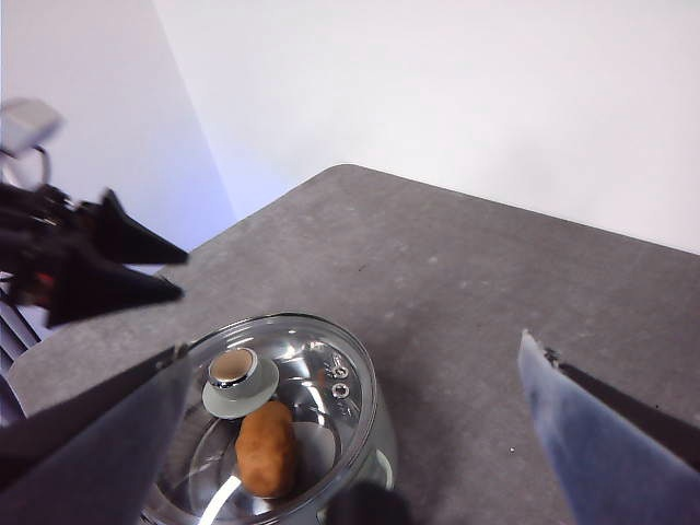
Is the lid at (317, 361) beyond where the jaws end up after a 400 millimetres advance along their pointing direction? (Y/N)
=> N.
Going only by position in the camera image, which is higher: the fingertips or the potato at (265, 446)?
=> The fingertips.
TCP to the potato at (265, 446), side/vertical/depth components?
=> 87 millimetres left, 257 millimetres down, 253 millimetres forward.
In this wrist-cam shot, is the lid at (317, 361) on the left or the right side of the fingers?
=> Left.
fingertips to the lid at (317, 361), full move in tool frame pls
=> 44 millimetres left, 224 millimetres down, 346 millimetres forward.
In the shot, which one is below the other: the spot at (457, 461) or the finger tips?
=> The spot at (457, 461).
